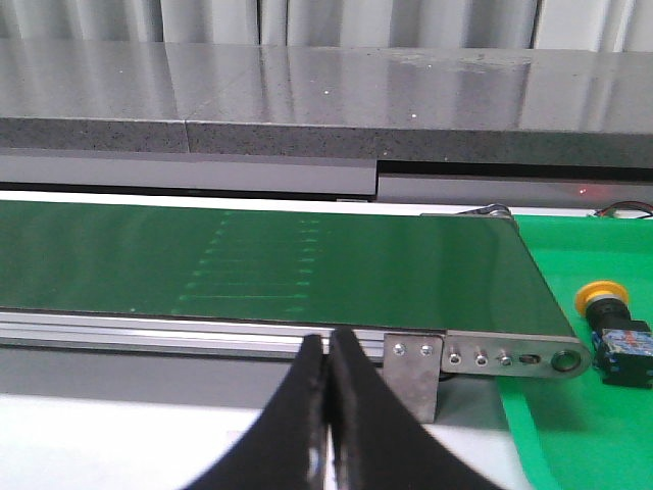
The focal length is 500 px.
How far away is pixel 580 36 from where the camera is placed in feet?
3.504

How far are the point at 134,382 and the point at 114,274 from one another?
0.077 meters

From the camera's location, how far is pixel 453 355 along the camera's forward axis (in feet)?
0.941

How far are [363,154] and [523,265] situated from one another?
26.4 cm

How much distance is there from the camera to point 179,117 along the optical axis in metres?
0.585

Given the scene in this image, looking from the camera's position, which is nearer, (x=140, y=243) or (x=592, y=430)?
(x=592, y=430)

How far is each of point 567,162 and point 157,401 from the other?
47.9cm

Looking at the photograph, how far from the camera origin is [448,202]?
2.011ft

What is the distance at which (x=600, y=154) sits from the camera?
1.808 ft

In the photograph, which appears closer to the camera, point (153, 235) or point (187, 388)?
point (187, 388)

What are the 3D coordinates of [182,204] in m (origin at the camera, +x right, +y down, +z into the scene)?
(-0.169, -0.034, 0.603)

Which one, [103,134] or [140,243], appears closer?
[140,243]

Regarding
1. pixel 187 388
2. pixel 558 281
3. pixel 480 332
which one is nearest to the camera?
pixel 480 332

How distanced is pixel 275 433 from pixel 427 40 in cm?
117.3

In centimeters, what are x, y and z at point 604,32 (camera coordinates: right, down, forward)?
(58.9, -42.0, 106.0)

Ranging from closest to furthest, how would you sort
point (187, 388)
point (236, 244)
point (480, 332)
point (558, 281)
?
point (480, 332) < point (187, 388) < point (236, 244) < point (558, 281)

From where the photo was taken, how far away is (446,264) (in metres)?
0.353

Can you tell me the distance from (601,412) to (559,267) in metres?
0.181

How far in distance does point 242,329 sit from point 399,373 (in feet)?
0.320

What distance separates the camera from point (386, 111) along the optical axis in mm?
614

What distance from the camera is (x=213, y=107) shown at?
62.8 centimetres

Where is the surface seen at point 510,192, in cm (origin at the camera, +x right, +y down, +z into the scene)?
(22.3, -4.8, 60.0)

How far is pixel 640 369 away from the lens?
0.333 m
